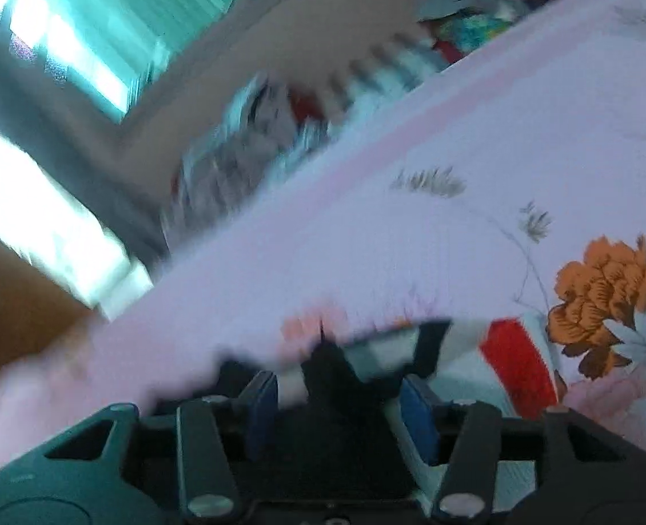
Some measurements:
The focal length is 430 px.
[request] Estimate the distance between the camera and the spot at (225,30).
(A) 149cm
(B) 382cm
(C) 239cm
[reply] (A) 149cm
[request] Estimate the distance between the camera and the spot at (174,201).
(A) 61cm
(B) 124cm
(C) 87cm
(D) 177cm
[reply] (B) 124cm
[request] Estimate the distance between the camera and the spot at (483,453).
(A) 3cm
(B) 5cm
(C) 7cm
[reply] (C) 7cm
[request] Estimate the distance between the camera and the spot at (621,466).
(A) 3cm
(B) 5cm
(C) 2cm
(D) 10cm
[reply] (B) 5cm
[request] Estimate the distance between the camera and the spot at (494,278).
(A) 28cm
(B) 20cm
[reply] (B) 20cm
